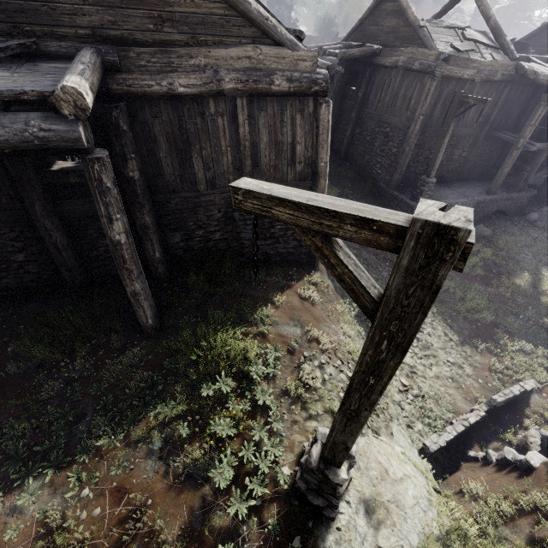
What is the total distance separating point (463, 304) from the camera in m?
11.3

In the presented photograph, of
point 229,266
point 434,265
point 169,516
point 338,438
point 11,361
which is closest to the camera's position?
point 434,265

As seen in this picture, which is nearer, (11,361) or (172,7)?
(172,7)

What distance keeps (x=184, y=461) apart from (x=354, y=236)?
4845 millimetres

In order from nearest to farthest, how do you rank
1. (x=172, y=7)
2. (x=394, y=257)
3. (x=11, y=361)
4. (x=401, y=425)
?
1. (x=172, y=7)
2. (x=11, y=361)
3. (x=401, y=425)
4. (x=394, y=257)

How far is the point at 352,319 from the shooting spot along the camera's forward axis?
361 inches

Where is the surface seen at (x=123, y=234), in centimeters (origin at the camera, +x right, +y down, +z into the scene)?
(-278, -74, 507)

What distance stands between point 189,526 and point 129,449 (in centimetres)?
158

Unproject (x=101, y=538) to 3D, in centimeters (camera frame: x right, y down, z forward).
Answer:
(-242, 370, 384)

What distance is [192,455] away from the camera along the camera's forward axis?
15.3ft

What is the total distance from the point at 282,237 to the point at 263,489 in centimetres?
632

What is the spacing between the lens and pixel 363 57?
16.2 metres

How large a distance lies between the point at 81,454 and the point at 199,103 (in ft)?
23.3

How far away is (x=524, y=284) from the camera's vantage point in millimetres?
12688

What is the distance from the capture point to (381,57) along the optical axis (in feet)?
49.4

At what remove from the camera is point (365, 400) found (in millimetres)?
2529

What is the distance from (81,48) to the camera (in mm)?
5059

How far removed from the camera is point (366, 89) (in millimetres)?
16203

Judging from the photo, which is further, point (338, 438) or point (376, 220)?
point (338, 438)

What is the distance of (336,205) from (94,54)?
595cm

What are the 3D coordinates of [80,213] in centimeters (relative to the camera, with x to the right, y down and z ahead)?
(-470, -146, 664)

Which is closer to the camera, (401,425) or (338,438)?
(338,438)

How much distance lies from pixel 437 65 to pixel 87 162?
48.9 feet
